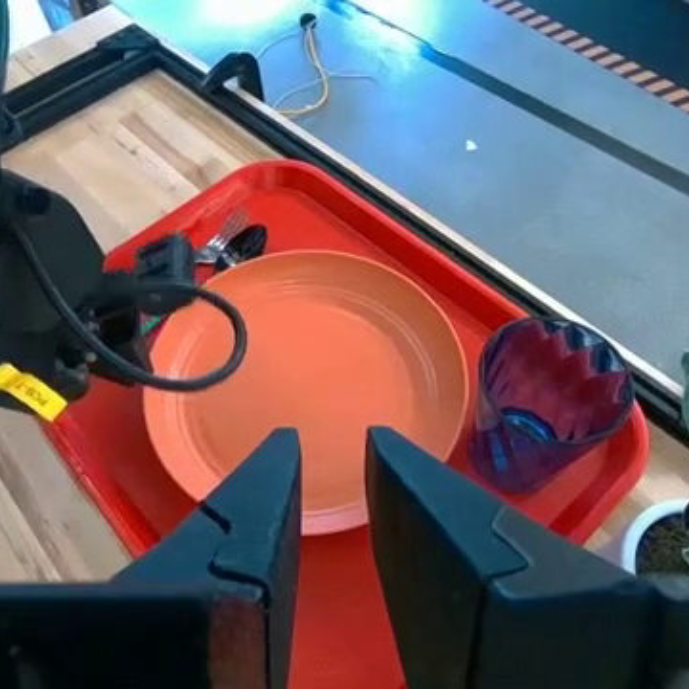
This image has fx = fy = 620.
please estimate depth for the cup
42.9 cm
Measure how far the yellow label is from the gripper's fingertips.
27.4 cm
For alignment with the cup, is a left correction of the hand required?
nope
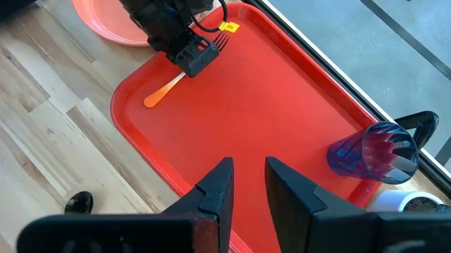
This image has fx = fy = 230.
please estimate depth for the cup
38.4 cm
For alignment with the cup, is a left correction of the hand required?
nope
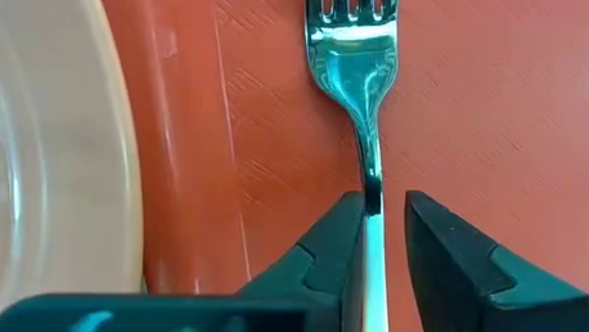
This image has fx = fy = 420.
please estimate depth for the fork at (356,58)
11.1 cm
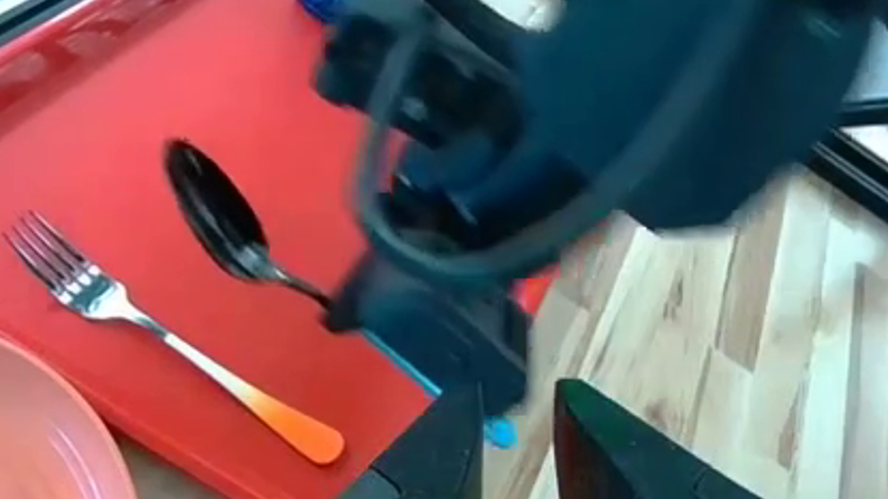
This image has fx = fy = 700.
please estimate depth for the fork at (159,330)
36.9 cm
